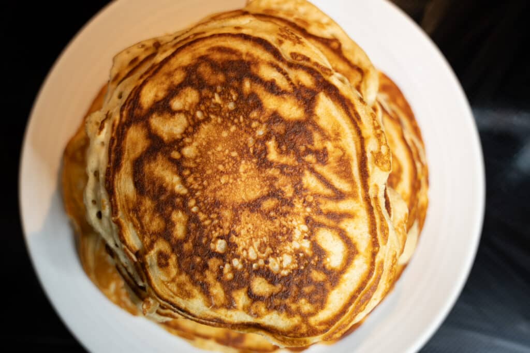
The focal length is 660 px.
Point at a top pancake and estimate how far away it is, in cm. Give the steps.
Position in the image: (244, 184)
Opposite edges: (144, 46), (350, 324)
Size in pixels = √((350 - 144)² + (324 - 46)²) = 346 px
True size ≈ 14.5 cm
Distance from the camera = focal length × true size / size in pixels = 660 × 14.5 / 346 = 27.7 cm
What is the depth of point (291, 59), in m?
0.276
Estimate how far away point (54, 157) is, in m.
0.337
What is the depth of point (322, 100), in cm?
27.4
